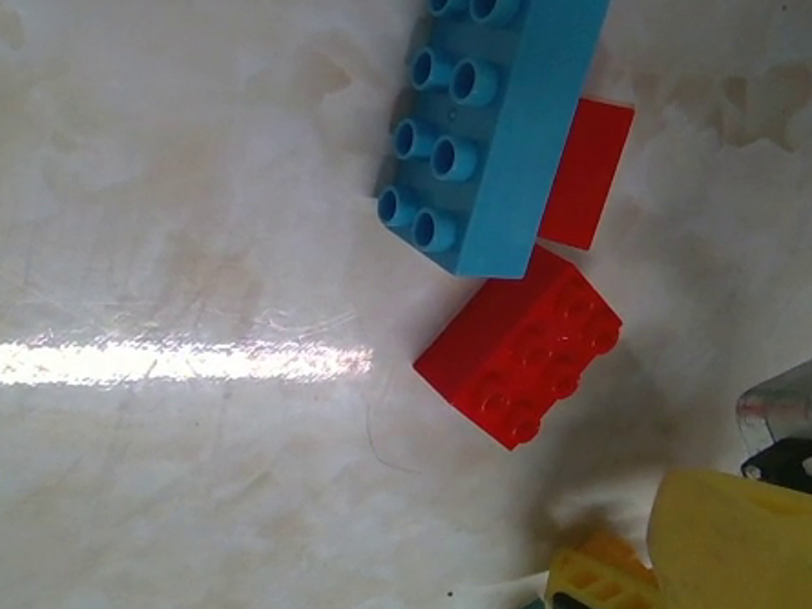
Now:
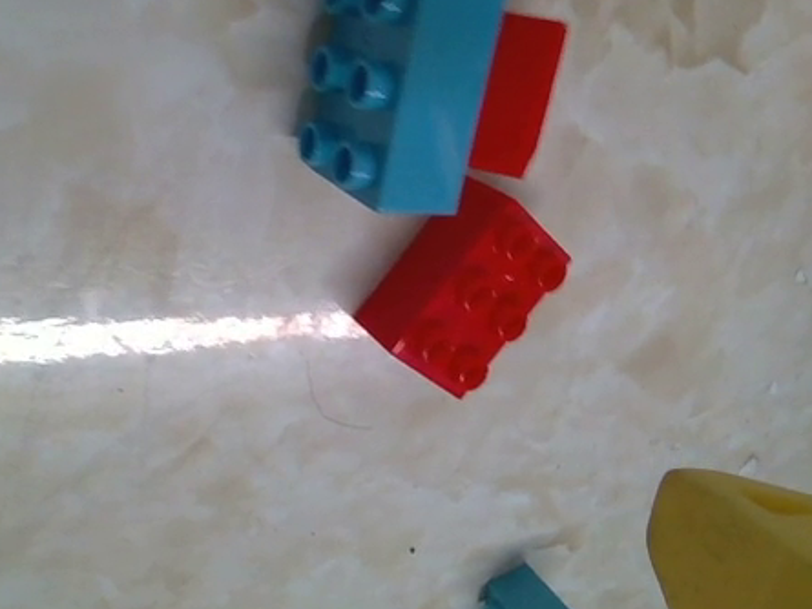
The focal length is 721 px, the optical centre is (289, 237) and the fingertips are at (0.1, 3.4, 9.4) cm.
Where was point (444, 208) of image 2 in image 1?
[513, 273]
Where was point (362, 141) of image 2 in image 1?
[442, 208]
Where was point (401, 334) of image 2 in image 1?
[460, 386]
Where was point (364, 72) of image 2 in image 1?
[450, 146]
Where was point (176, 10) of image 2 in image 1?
[278, 80]
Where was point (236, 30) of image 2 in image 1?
[329, 100]
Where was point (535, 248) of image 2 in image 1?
[590, 312]
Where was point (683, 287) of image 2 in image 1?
[724, 351]
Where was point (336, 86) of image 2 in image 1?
[419, 156]
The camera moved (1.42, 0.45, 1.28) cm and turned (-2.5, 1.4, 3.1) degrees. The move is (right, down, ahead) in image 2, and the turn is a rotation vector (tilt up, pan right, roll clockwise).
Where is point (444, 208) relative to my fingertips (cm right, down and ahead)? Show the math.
In image 1: (513, 273)
Lens distortion: small
With the camera's turn undone = (513, 273) rotated by (2.5, -1.4, -3.1) degrees = (494, 230)
Shift in x = 494 - 444 = 50 px
Pixels from centre = 494 - 289 = 205 px
Depth = (focal length * move right - pixels from centre * move ahead) / shift = (721 * 1.42 - 205 * 1.28) / 50 = (1023.82 - 262.4) / 50 = 761.42 / 50 = 15.2 cm
Right of the camera = (x - centre x) * depth / focal length = (444 - 289) * 15.2 / 721 = 3.3 cm
Down from the camera = (y - centre y) * depth / focal length = (208 - 237) * 15.2 / 721 = -0.6 cm
Offset = (right, down, depth) - fingertips = (3.3, -0.6, 15.2) - (0.1, 3.4, 9.4) = (3.2, -4.0, 5.8) cm
Is that point where the fingertips would close? no
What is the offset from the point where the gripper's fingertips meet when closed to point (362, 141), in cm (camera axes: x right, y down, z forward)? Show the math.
In image 1: (442, 208)
Lens distortion: small
With the camera's turn undone = (442, 208) rotated by (2.5, -1.4, -3.1) degrees = (421, 169)
Shift in x = 421 - 362 = 59 px
Pixels from centre = 421 - 289 = 132 px
Depth = (focal length * move right - pixels from centre * move ahead) / shift = (721 * 1.42 - 132 * 1.28) / 59 = (1023.82 - 168.96) / 59 = 854.86 / 59 = 14.5 cm
Right of the camera = (x - centre x) * depth / focal length = (362 - 289) * 14.5 / 721 = 1.5 cm
Down from the camera = (y - centre y) * depth / focal length = (141 - 237) * 14.5 / 721 = -1.9 cm
Offset = (right, down, depth) - fingertips = (1.5, -1.9, 14.5) - (0.1, 3.4, 9.4) = (1.4, -5.3, 5.1) cm
Is that point where the fingertips would close? no
